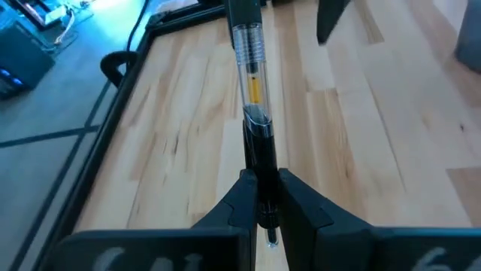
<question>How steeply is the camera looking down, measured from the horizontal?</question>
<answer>50°</answer>
